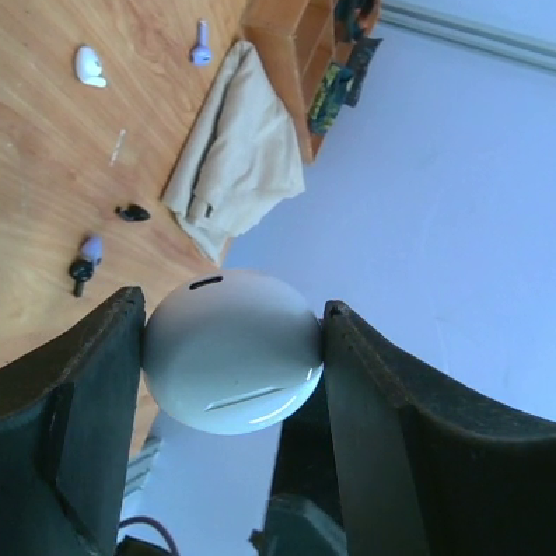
Prompt: With the white charging case located at x=233, y=352 as the destination, does the black earbud located at x=132, y=212 travel closer to the camera or farther from the camera?
Response: Closer.

Prompt: Which way across the photo must the white charging case located at x=233, y=352 be dragged so that it reaches the black earbud located at x=132, y=212? Answer right or left.
Response: Left.

Prompt: If you start at the black earbud located at x=132, y=212 and move toward the white charging case located at x=233, y=352 in the picture, do you go down or up?
Response: Down.

Prompt: From the camera's viewpoint, does the white charging case located at x=233, y=352 sit closer or farther than the lilac earbud located at x=200, y=41?
Response: Closer.

Prompt: If the robot picked up the folded beige cloth located at x=233, y=160, which way would it have to carry it in the image to reach the lilac earbud located at x=200, y=41, down or up?
Response: Up.

